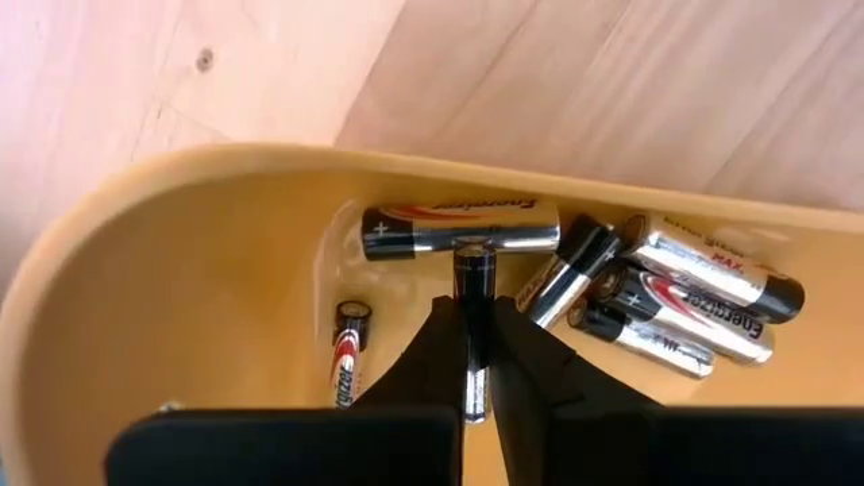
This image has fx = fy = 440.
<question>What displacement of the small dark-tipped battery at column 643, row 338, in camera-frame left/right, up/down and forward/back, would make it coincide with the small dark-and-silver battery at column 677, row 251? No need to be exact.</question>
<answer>1mm to the right / 25mm up / 15mm back</answer>
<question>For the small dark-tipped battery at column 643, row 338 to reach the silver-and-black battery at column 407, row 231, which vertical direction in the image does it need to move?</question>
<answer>Up</answer>
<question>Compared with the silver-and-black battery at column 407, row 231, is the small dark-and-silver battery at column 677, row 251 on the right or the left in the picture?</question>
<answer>Right</answer>
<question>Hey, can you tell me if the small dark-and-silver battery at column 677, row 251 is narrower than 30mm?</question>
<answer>Yes</answer>
